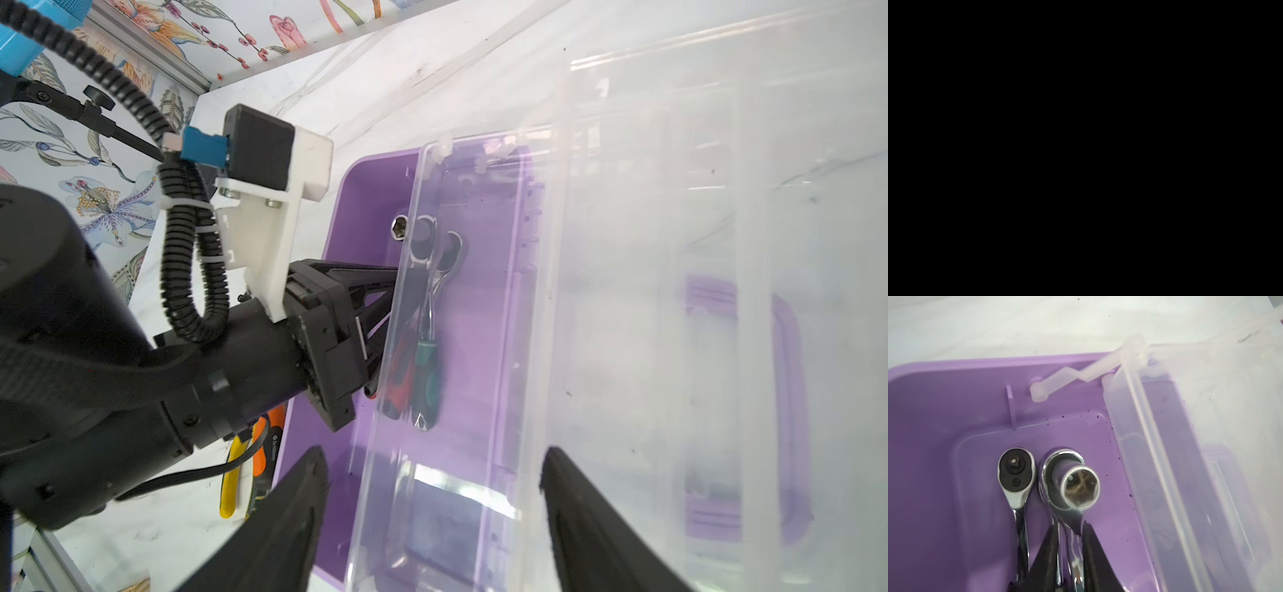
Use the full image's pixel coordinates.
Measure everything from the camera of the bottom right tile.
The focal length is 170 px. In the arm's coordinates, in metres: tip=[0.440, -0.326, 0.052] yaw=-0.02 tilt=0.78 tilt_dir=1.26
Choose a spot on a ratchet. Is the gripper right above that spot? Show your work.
Ratchet: pixel (1073, 521)
Spot straight below the gripper: (1069, 535)
Offset right in the picture ≈ 0.002 m
Offset up in the picture ≈ 0.007 m
Picture right, in the arm's axes = (cos(yaw), sin(yaw)) = (cos(-0.02), sin(-0.02)) = (1.000, -0.020)
Picture up, in the arm's axes = (-sin(yaw), cos(yaw)) = (0.020, 1.000)
Move = offset right * picture right + offset up * picture up = 0.002 * (1.000, -0.020) + 0.007 * (0.020, 1.000) = (0.002, 0.007) m
Goal = tip + move = (0.440, -0.326) + (0.002, 0.007) = (0.442, -0.319) m
Length of the move = sqrt(0.002^2 + 0.007^2) = 0.007 m
Lined up (within 0.02 m)? 0.007 < 0.02, so yes
